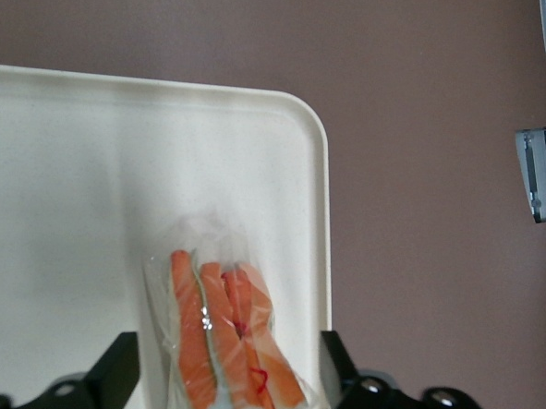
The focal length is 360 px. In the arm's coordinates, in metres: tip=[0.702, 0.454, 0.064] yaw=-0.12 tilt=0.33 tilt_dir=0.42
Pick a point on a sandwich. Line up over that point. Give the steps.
Sandwich: pixel (227, 351)
Where the gripper would land: (226, 330)
Gap right in the image ≈ -0.001 m
Gap up in the image ≈ -0.008 m
Image right, in the arm's axes = (cos(yaw), sin(yaw)) = (cos(-0.12), sin(-0.12)) = (0.993, -0.120)
Image up, in the arm's axes = (-sin(yaw), cos(yaw)) = (0.120, 0.993)
Move = gap right × image right + gap up × image up = -0.001 × (0.993, -0.120) + (-0.008) × (0.120, 0.993) = (-0.002, -0.008) m
Goal = tip + move = (0.702, 0.454) + (-0.002, -0.008) = (0.700, 0.446) m
Length of the move = √((-0.002)² + (-0.008)²) = 0.008 m
Lined up before moving (within 0.02 m)? 0.008 < 0.02, so yes
